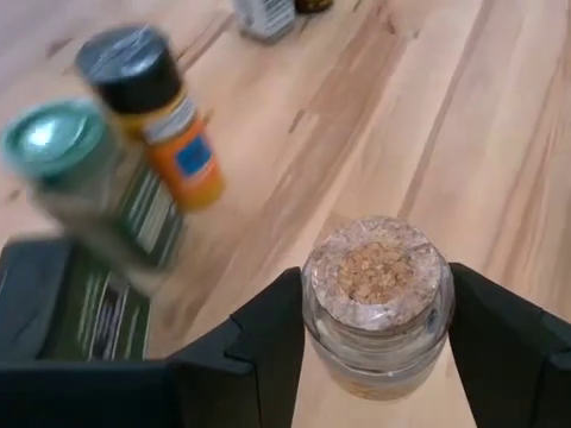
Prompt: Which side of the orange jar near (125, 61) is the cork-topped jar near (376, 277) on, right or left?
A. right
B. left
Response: A.

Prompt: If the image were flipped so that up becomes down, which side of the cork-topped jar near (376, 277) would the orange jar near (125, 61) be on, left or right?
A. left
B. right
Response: A.

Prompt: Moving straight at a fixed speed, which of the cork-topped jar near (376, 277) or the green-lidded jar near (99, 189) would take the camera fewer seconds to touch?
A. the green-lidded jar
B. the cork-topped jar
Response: B.

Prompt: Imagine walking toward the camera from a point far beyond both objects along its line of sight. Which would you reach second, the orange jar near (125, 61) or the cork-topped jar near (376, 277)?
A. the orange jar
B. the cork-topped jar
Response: B.

